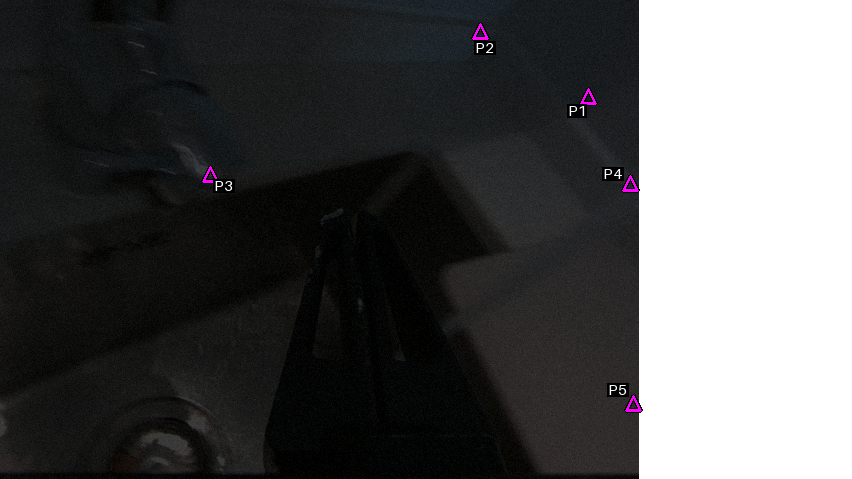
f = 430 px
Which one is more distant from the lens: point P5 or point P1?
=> point P1
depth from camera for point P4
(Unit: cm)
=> 50.3 centimetres
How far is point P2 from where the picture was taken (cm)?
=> 48.6 centimetres
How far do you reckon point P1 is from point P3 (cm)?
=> 47.3 centimetres
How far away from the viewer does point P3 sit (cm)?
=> 23.4 centimetres
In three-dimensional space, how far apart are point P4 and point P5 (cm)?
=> 28.0 centimetres
